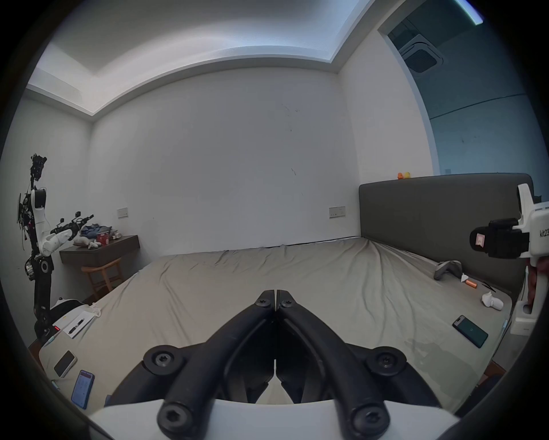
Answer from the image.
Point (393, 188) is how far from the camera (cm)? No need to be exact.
94 cm
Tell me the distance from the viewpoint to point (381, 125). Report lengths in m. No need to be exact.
0.98 m
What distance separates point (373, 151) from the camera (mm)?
1171 mm
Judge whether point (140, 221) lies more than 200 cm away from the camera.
no
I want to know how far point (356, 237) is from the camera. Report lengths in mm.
1453 mm
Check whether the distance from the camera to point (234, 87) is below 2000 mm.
yes
